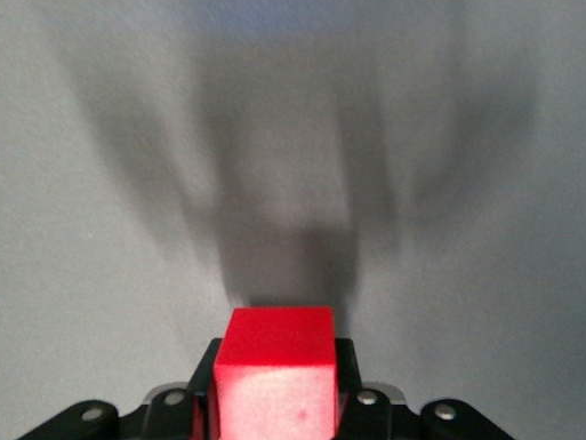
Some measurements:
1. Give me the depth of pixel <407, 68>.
Approximately 13.2 cm
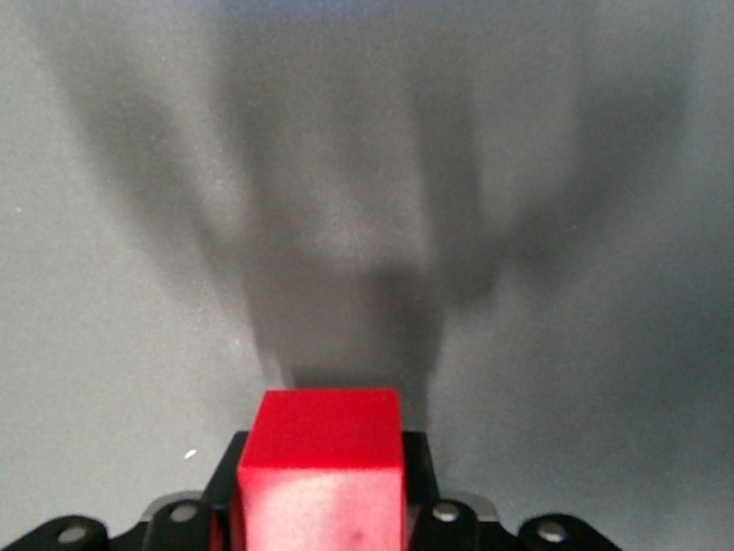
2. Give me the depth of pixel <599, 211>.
Approximately 15.0 cm
